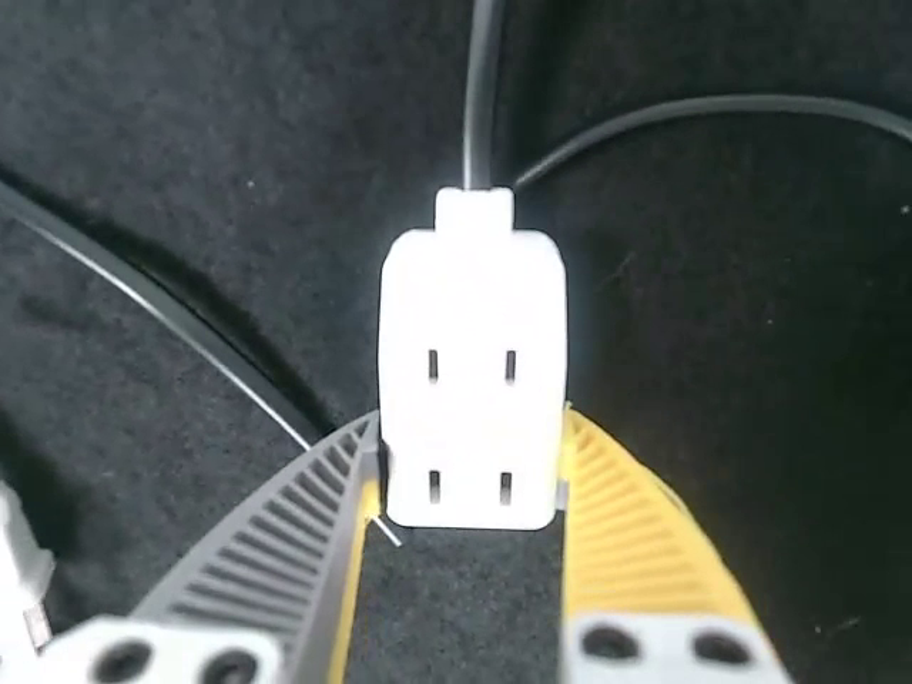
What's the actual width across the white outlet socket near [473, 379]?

2.9 cm

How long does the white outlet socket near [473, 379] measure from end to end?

5.4 cm

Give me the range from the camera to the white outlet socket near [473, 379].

9.8 cm

